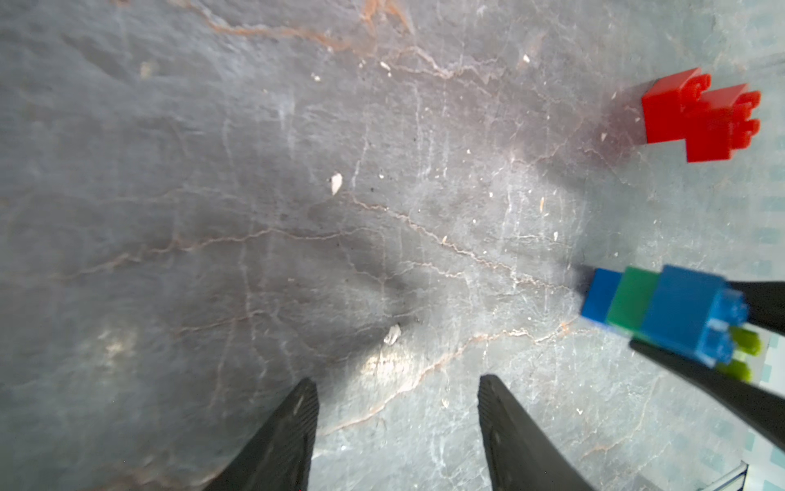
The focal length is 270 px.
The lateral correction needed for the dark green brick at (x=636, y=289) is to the right.
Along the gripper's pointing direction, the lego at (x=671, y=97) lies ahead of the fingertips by 12.7cm.
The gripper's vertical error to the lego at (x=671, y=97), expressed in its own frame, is 8.5cm up.
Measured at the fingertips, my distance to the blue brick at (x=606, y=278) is 15.6cm.
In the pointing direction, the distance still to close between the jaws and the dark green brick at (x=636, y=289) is 6.1cm.
